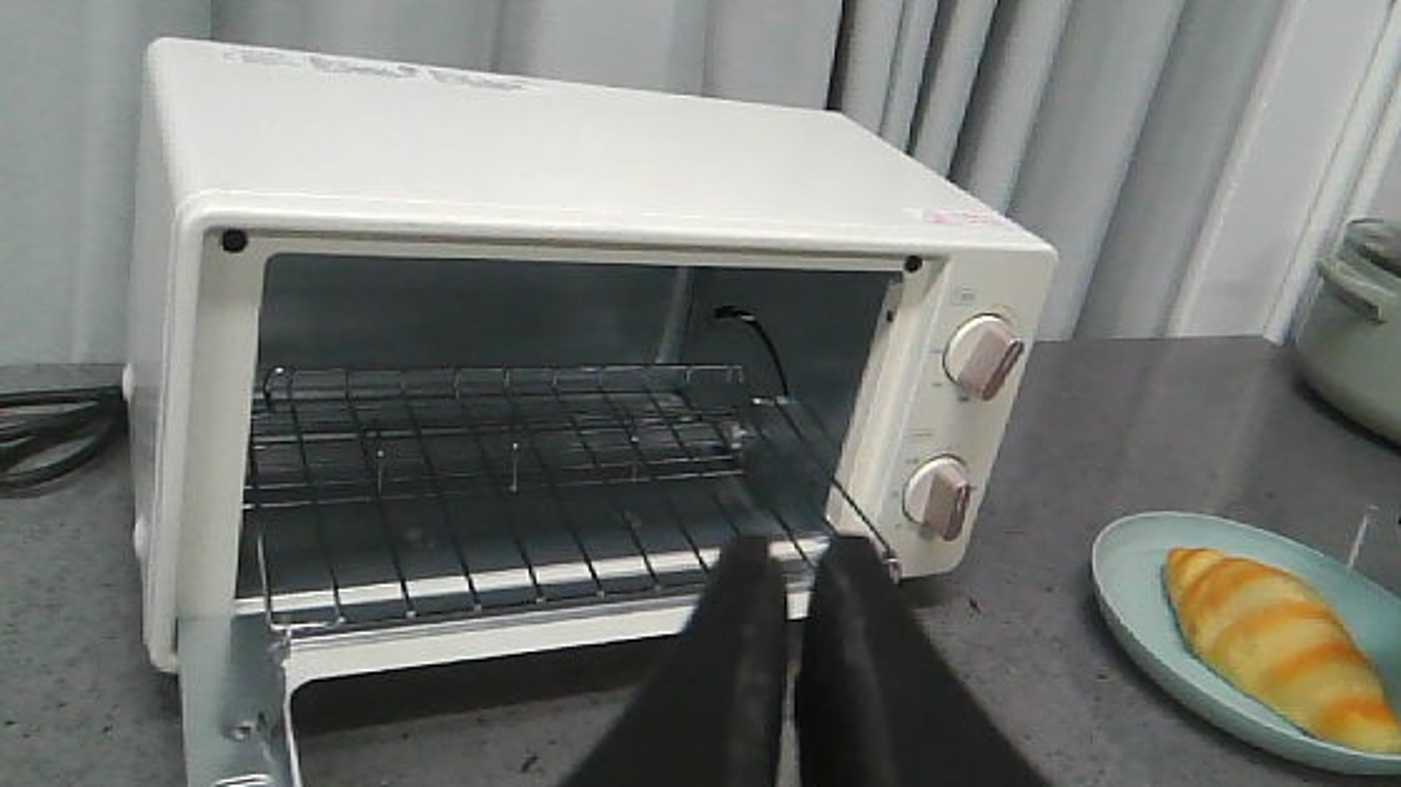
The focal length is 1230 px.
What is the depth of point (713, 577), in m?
0.10
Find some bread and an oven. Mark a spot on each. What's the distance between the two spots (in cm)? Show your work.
Bread: at (1256, 622), depth ≈ 61.5 cm
Oven: at (487, 347), depth ≈ 65.5 cm
Offset in the image plane ≈ 41.4 cm
Depth offset = 65.5 − 61.5 = 4.0 cm
Total distance = √(offset in the image plane² + depth offset²) = √(41.4² + 4.0²) = 41.6 cm
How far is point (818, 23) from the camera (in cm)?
83.0
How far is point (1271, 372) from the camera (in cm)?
107.5
